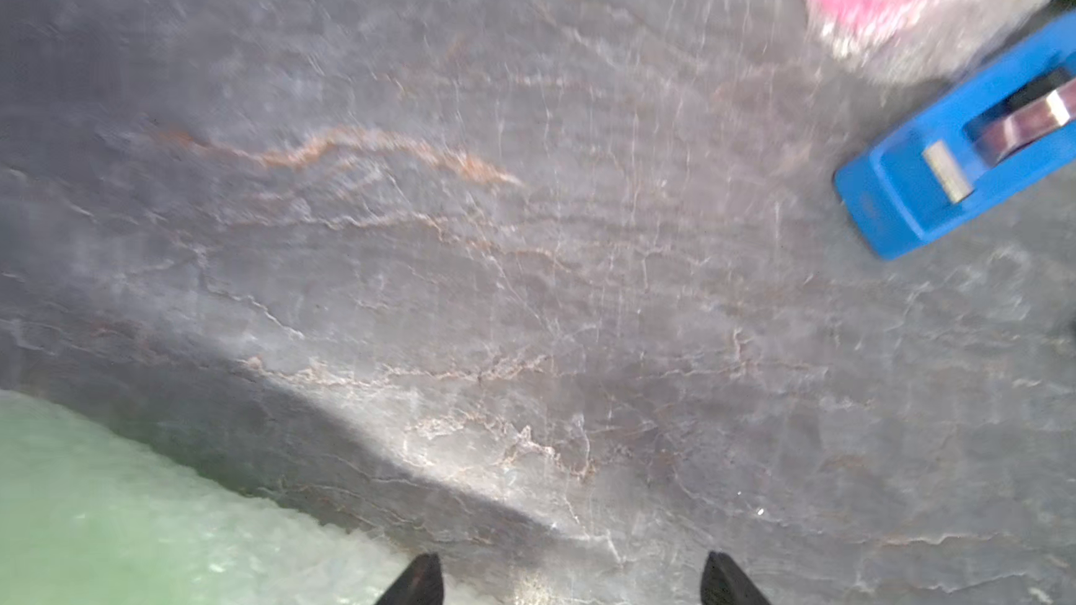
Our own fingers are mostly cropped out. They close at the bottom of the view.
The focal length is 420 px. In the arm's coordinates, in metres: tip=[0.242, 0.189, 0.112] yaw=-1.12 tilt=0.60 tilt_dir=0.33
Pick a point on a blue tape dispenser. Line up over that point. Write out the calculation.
Blue tape dispenser: at (1013, 133)
Going straight down, the gripper lands at: (553, 490)
Error right in the picture ≈ 0.199 m
Error up in the picture ≈ 0.148 m
Picture right, in the arm's axes = (cos(yaw), sin(yaw)) = (cos(-1.12), sin(-1.12)) = (0.436, -0.900)
Picture up, in the arm's axes = (-sin(yaw), cos(yaw)) = (0.900, 0.436)
Move = error right · picture right + error up · picture up = 0.199 · (0.436, -0.900) + 0.148 · (0.900, 0.436) = (0.220, -0.115) m
New position = tip + move = (0.242, 0.189) + (0.220, -0.115) = (0.462, 0.074) m
Length of the move = √(0.220² + (-0.115)²) = 0.248 m
Lined up already (within 0.02 m)? 0.248 ≥ 0.02, so no
